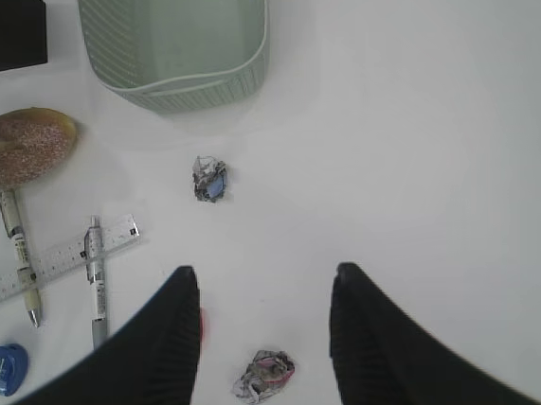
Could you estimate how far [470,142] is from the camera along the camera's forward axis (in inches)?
16.47

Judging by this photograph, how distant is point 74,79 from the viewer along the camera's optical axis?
0.474 meters

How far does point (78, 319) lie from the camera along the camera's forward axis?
1.420ft

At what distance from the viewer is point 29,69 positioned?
0.482 meters

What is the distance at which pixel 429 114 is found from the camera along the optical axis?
1.400 feet

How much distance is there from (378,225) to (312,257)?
6.6cm

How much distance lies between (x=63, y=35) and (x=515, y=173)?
1.522ft

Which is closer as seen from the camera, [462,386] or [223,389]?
[462,386]

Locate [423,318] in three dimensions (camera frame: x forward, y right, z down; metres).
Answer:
(0.400, 0.128, 0.097)

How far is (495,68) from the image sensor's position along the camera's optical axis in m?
0.426

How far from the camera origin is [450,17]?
0.439 m

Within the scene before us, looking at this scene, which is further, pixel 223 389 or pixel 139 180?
pixel 139 180

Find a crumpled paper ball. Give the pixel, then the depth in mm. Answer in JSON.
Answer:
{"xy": [264, 378], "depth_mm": 383}

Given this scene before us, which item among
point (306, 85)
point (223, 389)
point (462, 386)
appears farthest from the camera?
point (306, 85)

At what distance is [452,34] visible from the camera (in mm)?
436

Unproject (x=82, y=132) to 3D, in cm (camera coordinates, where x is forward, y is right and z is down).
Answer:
(46.4, -18.8, -7.1)

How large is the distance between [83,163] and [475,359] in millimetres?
394

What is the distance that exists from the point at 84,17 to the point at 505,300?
0.423 m
